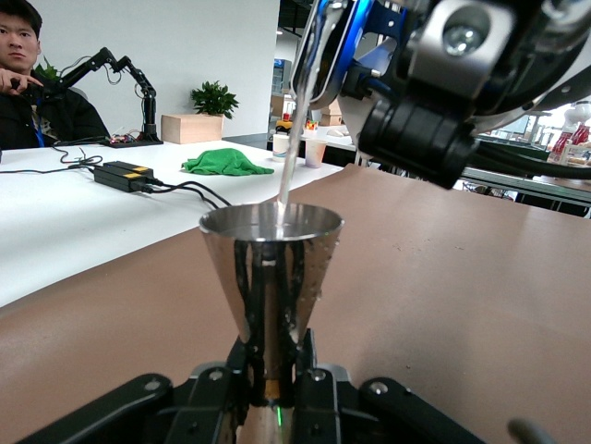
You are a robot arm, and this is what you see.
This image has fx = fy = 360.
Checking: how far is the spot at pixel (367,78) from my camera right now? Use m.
It's about 0.209 m away.
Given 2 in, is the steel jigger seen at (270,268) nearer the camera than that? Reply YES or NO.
NO.
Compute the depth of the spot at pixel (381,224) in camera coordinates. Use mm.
I'd estimate 723 mm.
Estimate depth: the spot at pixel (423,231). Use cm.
I'd say 71.4 cm.
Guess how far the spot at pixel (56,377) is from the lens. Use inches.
10.8 in.
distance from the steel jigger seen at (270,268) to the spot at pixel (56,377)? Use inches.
My estimate is 10.5 in.
